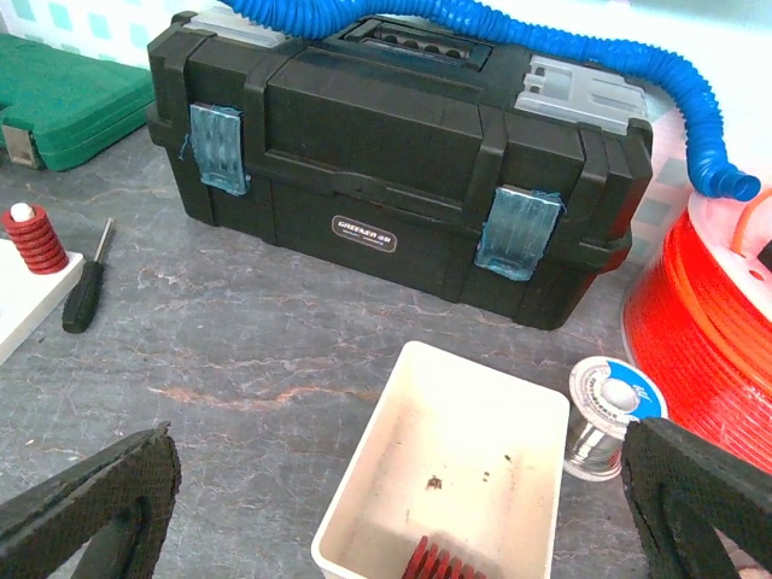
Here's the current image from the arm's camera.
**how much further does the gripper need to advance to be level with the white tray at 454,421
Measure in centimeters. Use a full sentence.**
The white tray at 454,421 lies ahead of the gripper tips, along the gripper axis, by 18.1cm.

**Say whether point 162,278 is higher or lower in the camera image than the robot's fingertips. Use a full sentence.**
Point 162,278 is higher in the camera image.

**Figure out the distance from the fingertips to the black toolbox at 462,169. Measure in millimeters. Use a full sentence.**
From the fingertips, the distance to the black toolbox at 462,169 comes to 266mm.

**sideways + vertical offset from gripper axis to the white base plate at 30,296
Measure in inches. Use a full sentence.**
The in-plane displacement from the gripper axis to the white base plate at 30,296 amounts to 11.2in left and 3.9in down.

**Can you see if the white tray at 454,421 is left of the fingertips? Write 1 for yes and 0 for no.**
0

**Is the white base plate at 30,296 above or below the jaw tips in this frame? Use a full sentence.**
In the frame, the white base plate at 30,296 is above the jaw tips.

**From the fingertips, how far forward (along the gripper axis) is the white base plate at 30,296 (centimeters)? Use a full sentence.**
The approach depth from the fingertips to the white base plate at 30,296 is about 24.9cm.

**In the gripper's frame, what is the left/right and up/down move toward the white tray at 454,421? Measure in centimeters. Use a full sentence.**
The in-plane displacement from the gripper axis to the white tray at 454,421 amounts to 4.6cm right and 15.9cm down.

